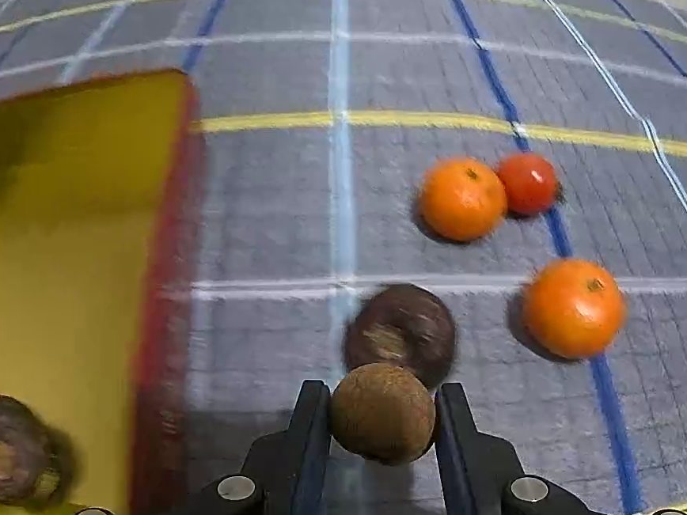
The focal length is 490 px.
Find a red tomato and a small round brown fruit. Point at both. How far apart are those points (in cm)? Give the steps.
Red tomato: at (529, 183), depth ≈ 21.4 cm
Small round brown fruit: at (382, 412), depth ≈ 10.3 cm
Gap in the image plane ≈ 9.9 cm
Depth gap = 21.4 - 10.3 = 11.1 cm
Straight-line distance = √(gap in the image plane² + depth gap²) = √(9.9² + 11.1²) = 14.9 cm
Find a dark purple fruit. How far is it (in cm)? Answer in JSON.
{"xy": [2, 450], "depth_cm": 12.1}
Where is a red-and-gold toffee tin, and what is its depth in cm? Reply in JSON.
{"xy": [6, 240], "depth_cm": 19.9}
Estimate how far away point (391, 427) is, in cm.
10.3
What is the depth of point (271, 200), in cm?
22.6
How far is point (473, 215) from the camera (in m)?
0.203
